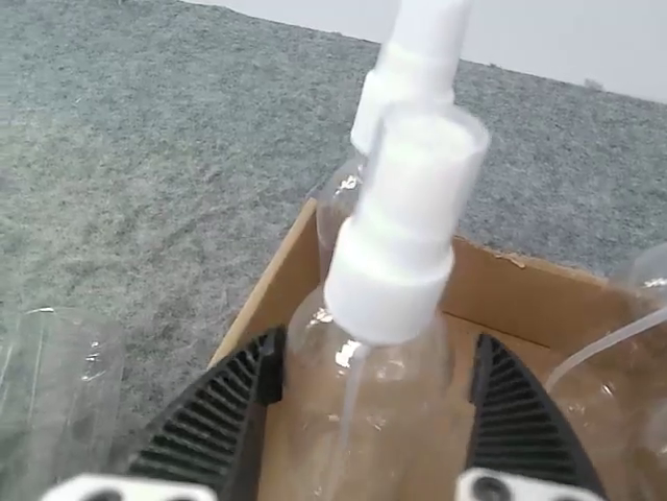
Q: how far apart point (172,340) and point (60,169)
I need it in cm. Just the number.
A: 14.2
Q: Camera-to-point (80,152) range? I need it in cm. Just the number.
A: 28.7
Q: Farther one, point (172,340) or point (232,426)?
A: point (172,340)
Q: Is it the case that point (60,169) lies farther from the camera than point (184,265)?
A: yes
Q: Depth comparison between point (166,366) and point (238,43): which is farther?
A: point (238,43)
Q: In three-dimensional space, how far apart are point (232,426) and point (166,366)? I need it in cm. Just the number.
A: 12.1
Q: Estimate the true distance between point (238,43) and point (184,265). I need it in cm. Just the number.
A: 22.2
